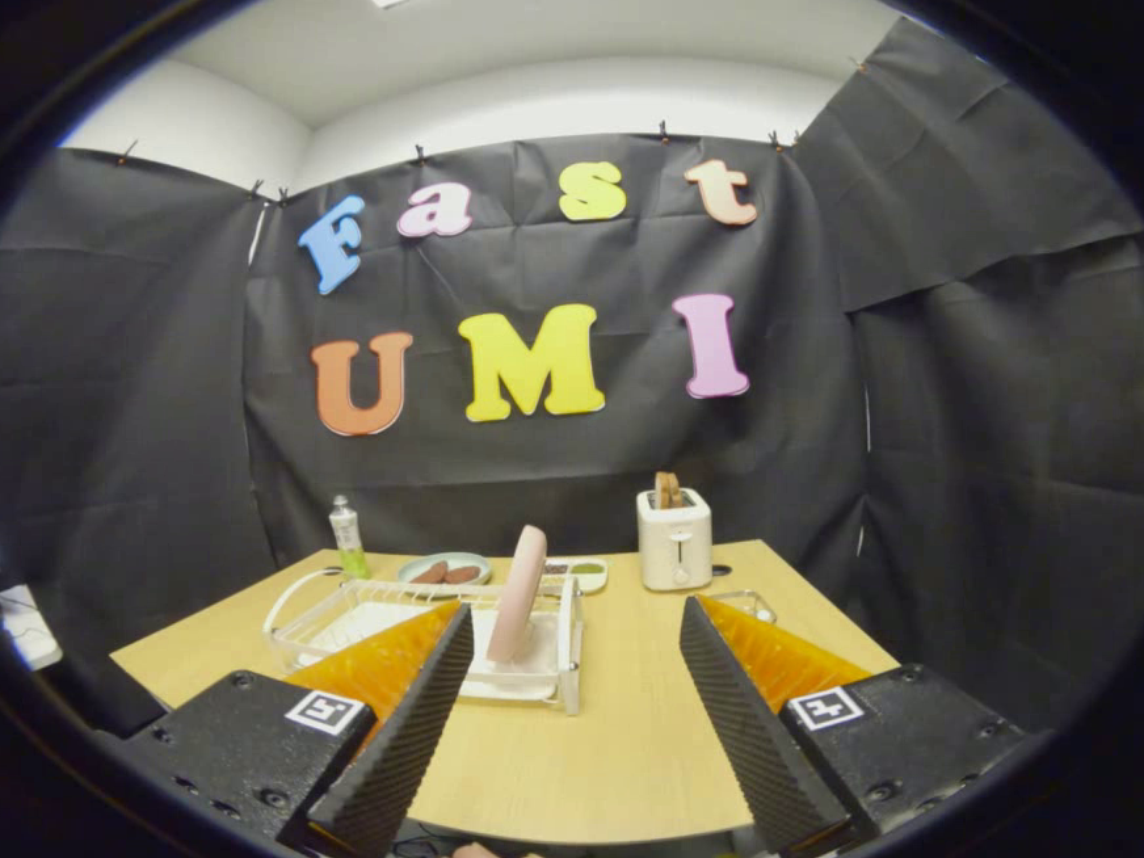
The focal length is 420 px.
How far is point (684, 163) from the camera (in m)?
1.02
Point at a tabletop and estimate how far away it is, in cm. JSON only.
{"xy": [618, 732], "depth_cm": 31.8}
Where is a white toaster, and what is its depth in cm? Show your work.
Pixel: (674, 541)
Edge pixels: (637, 541), (709, 538)
Apparent size = √((709 − 637)² + (541 − 538)²) = 72 px
Actual size ≈ 12.1 cm
Distance from the camera = focal length × actual size ÷ apparent size = 420 × 12.1 ÷ 72 = 70.6 cm
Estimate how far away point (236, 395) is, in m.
0.91
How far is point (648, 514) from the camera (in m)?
0.69
